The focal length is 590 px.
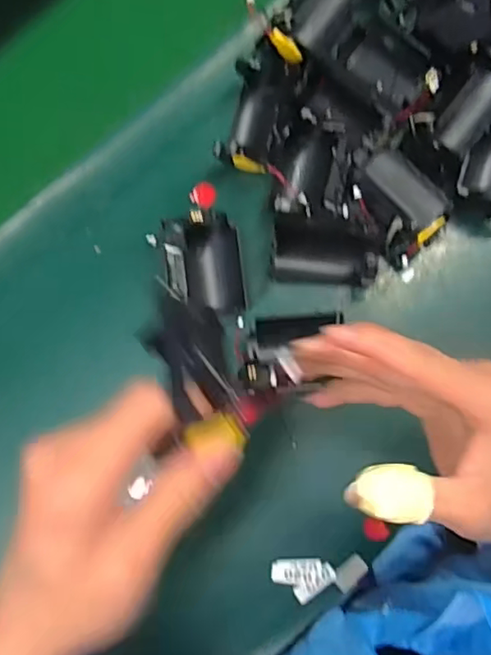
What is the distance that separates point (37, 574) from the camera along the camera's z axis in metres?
0.231

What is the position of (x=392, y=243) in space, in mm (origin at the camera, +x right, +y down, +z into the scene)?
(101, -58, 399)

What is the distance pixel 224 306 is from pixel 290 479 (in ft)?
0.428

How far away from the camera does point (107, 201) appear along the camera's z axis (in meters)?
0.443

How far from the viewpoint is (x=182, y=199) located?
0.458 metres

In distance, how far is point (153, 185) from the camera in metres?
0.449

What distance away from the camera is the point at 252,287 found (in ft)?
1.422

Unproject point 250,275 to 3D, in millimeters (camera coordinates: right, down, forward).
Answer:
(4, -39, 435)

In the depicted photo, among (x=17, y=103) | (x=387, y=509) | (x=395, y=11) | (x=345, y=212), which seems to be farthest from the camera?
(x=17, y=103)

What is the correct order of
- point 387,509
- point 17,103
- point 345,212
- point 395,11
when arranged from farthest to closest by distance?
point 17,103 > point 395,11 > point 345,212 > point 387,509

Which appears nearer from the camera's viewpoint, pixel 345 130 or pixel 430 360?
pixel 430 360

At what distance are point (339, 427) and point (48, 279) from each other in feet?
0.793

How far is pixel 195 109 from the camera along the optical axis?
1.440 feet

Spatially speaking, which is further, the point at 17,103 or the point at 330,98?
the point at 17,103

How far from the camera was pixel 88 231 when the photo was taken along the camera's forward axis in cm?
44.6

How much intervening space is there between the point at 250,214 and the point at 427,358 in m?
0.206

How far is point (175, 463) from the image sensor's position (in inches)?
10.04

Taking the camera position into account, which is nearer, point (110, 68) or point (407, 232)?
point (407, 232)

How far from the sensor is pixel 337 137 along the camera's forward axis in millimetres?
415

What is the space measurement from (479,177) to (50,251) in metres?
0.317

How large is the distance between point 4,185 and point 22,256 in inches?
3.79

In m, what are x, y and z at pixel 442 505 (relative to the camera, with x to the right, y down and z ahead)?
(0.091, 0.082, 0.270)

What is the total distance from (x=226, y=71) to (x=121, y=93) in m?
0.135
